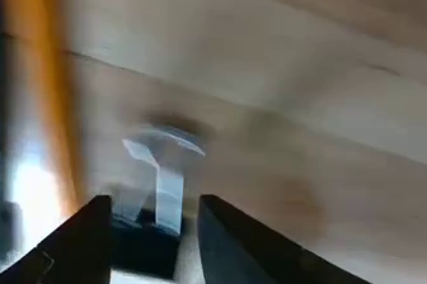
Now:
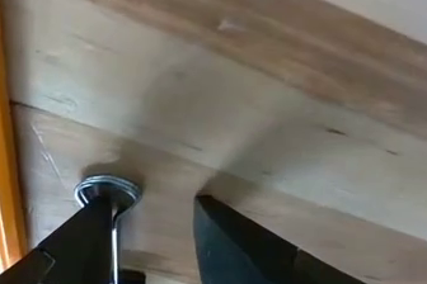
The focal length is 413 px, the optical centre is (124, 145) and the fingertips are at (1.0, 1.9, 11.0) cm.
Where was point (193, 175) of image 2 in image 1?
[238, 117]
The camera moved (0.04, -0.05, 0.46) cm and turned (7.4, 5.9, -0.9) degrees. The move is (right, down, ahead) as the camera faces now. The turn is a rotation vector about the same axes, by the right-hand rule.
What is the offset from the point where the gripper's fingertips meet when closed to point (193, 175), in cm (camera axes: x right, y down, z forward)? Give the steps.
In image 1: (238, 117)
Lens distortion: small
Without the rotation = (238, 117) rotated by (-7.4, -5.9, 0.9) degrees = (193, 172)
Shift in y = 172 - 175 = -3 px, too small to triangulate
Estimated depth ≈ 9.8 cm
Right of the camera = (x - centre x) * depth / focal length = (193 - 124) * 9.8 / 413 = 1.6 cm
Down from the camera = (y - centre y) * depth / focal length = (175 - 145) * 9.8 / 413 = 0.7 cm
Offset = (right, down, depth) - fingertips = (1.6, 0.7, 9.8) - (1.0, 1.9, 11.0) = (0.6, -1.2, -1.2) cm
Between the fingers? maybe
